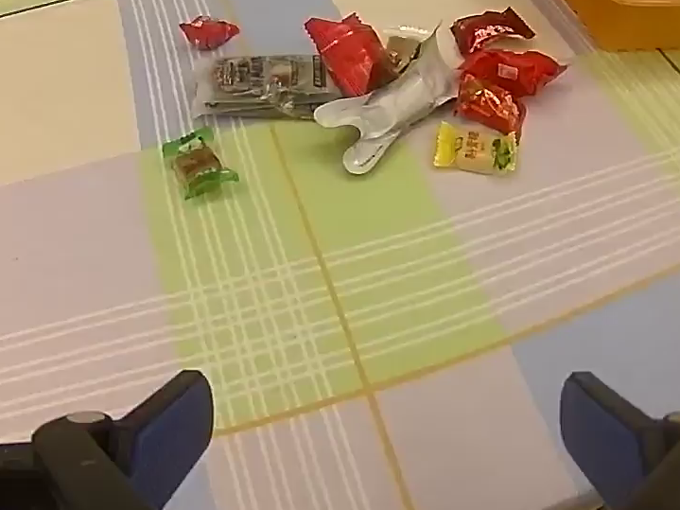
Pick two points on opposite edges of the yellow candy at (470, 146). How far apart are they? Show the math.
True size ≈ 4.8 cm
Edges: (435, 142), (518, 153)
Apparent size = √((518 - 435)² + (153 - 142)²) = 84 px
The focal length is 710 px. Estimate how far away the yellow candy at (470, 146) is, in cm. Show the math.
Distance = focal length · true size / apparent size = 710 · 4.8 / 84 = 40.6 cm
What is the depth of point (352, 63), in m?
0.382
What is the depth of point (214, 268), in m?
0.339
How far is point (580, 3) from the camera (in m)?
0.478
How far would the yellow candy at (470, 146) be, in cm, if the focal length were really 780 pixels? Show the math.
Distance = focal length · true size / apparent size = 780 · 4.8 / 84 = 44.6 cm
